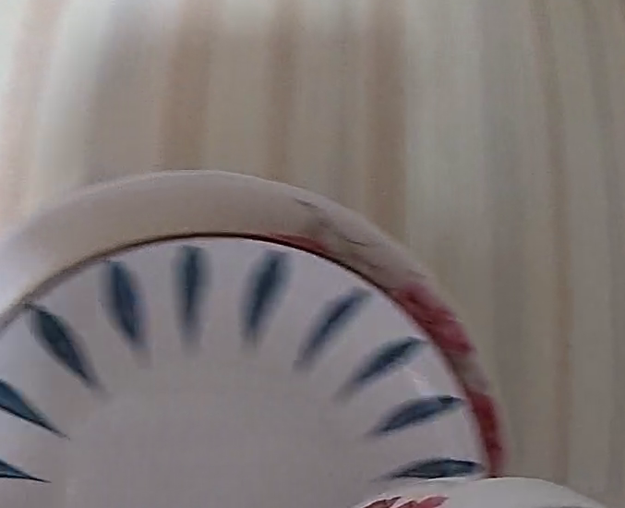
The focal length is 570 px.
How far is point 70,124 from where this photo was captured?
6.91 inches

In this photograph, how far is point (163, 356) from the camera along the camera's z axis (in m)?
0.152

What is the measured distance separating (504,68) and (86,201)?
0.647 ft

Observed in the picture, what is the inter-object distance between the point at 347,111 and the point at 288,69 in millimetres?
27

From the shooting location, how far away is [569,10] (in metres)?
0.275

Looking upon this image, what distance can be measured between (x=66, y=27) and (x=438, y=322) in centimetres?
16.4

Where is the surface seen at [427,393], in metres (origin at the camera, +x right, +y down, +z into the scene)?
(0.034, 0.041, 0.163)

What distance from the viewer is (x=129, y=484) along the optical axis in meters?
0.145

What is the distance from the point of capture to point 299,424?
0.165m

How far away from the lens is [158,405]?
0.152 meters

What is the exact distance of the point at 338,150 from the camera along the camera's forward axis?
8.18 inches

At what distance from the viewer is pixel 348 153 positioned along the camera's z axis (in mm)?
209

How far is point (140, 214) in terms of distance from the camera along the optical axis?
137mm

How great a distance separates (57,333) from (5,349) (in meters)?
0.015

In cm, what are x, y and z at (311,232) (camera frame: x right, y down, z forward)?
(0.0, -0.6, 15.5)

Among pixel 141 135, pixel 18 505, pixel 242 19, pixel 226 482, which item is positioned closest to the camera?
pixel 18 505

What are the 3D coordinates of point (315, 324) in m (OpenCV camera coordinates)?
(0.001, 0.020, 0.162)

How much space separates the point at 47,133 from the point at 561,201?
21.3 cm

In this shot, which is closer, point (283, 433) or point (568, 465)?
point (283, 433)

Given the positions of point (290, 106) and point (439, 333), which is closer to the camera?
point (439, 333)

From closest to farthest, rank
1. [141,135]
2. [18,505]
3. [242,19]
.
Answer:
[18,505] → [141,135] → [242,19]

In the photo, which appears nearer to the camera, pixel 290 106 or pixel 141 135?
pixel 141 135

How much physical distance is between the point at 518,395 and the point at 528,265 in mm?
56
